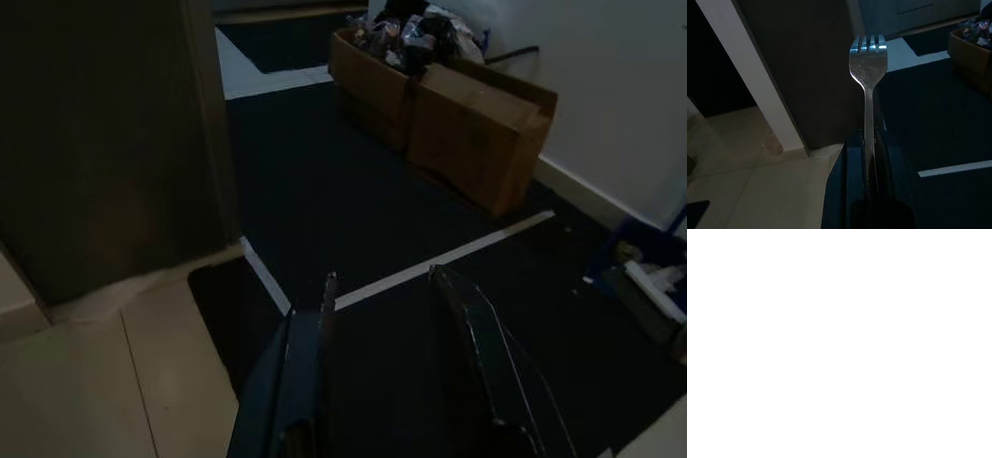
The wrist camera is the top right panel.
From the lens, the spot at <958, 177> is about 0.876 meters away.
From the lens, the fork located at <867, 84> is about 0.126 meters away.
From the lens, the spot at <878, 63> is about 0.132 meters away.
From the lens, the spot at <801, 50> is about 0.936 meters away.
